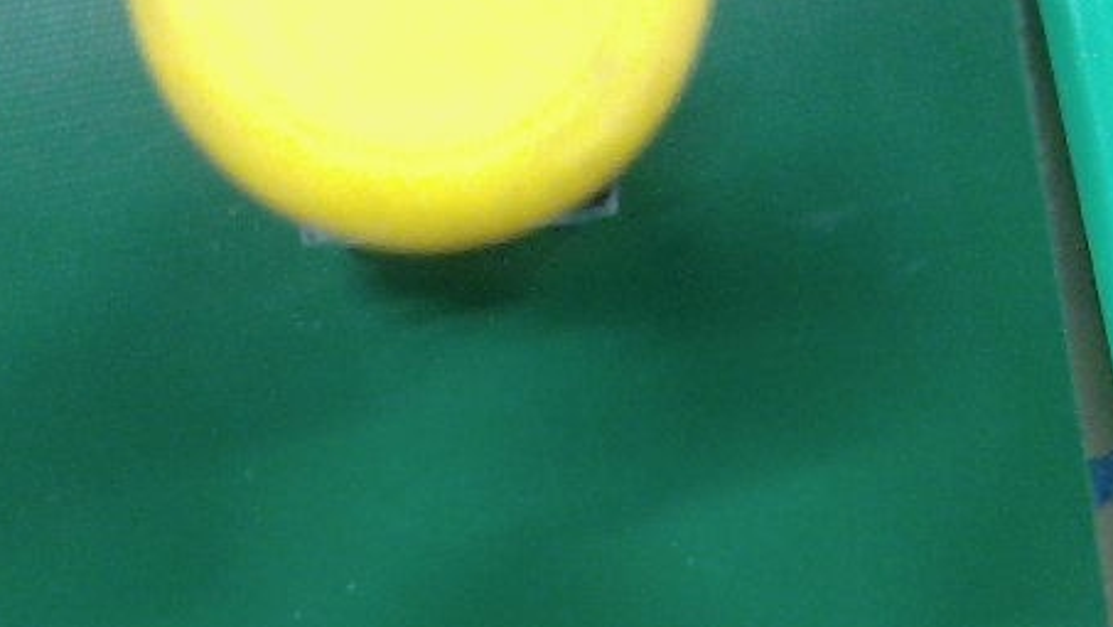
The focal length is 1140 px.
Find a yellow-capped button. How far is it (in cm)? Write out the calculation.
Pixel: (426, 40)
Endpoints: (143, 44), (699, 44)
Size in pixels = 699 - 143 = 556 px
Actual size: about 4.7 cm
Distance = focal length * actual size / size in pixels = 1140 * 4.7 / 556 = 9.6 cm
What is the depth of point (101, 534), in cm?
14.5
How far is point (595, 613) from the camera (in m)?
0.147
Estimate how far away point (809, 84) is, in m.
0.139
